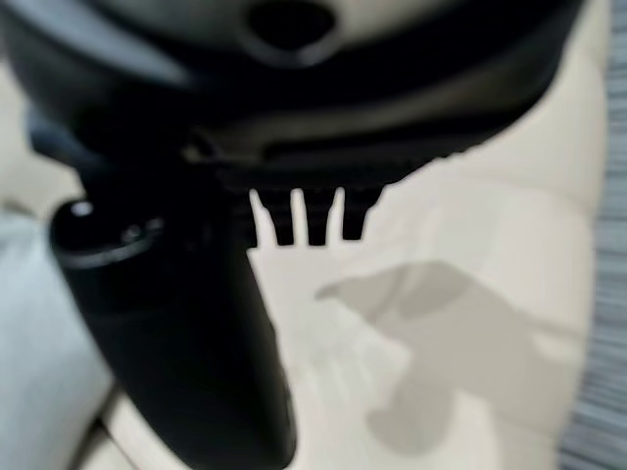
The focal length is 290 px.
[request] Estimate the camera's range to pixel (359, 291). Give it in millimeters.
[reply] 246 mm.
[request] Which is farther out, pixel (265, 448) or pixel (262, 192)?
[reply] Pixel (262, 192).
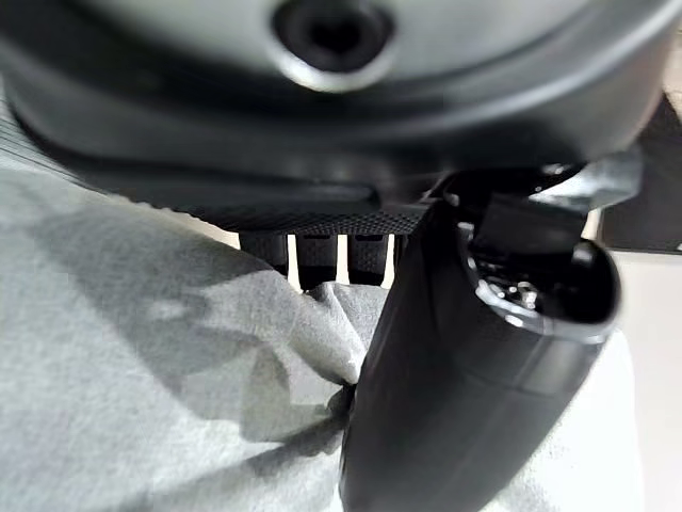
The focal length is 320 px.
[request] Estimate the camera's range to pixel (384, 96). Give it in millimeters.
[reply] 51 mm.
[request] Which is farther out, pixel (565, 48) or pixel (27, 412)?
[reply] Pixel (27, 412).
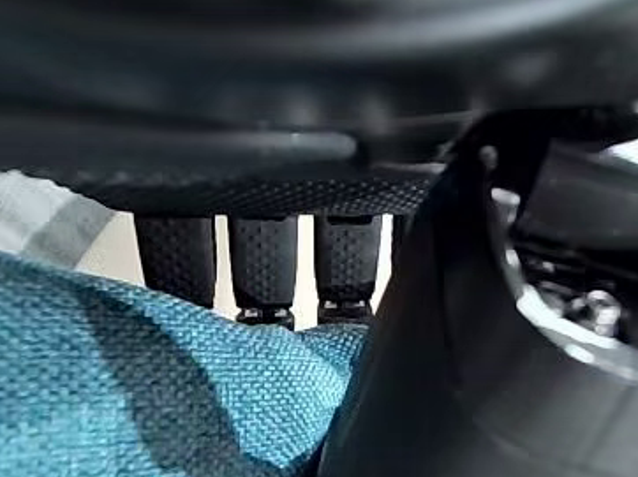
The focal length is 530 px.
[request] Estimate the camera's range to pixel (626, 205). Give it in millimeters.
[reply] 61 mm.
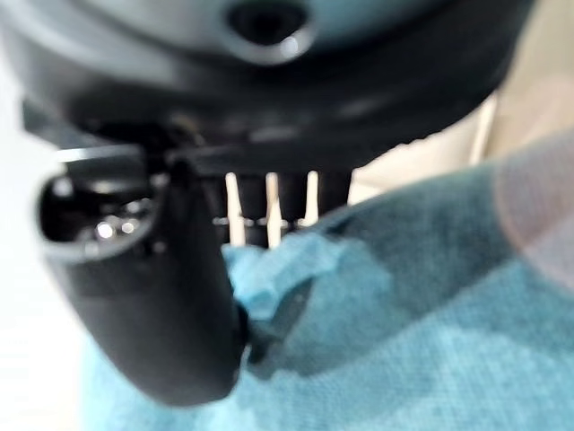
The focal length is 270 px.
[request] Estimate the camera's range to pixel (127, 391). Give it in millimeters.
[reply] 107 mm.
